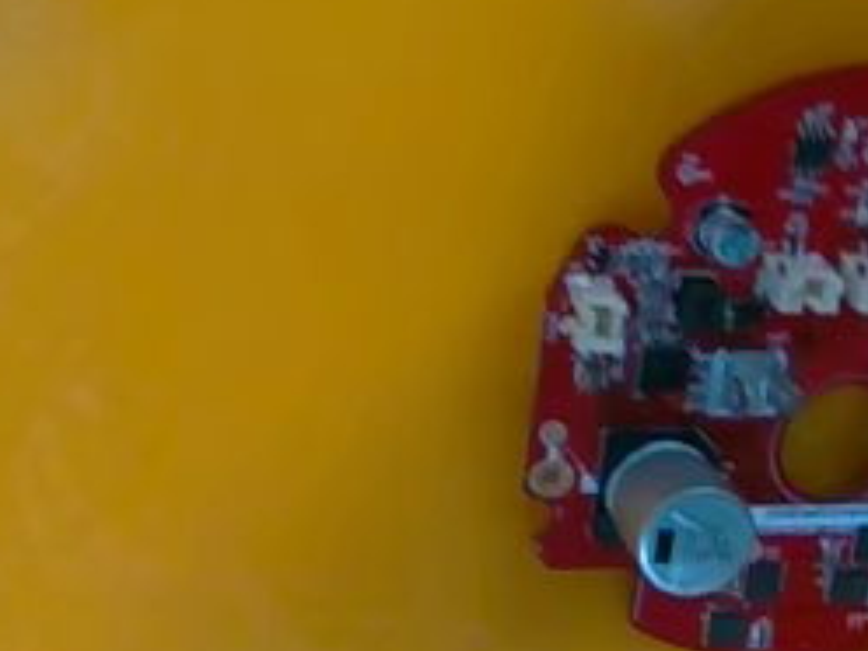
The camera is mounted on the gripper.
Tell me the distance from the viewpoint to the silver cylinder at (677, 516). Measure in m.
roughly 0.176 m
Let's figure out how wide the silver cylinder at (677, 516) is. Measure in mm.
roughly 15 mm
